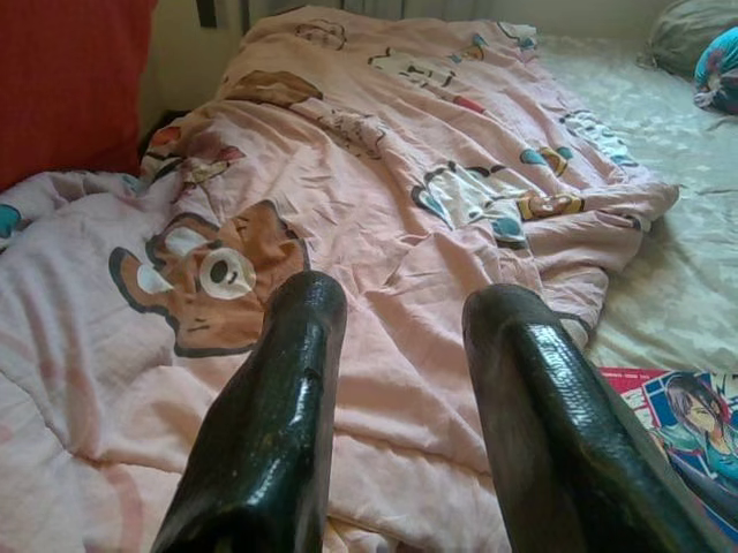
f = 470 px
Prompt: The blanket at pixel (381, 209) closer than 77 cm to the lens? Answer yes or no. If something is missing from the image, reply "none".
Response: Yes

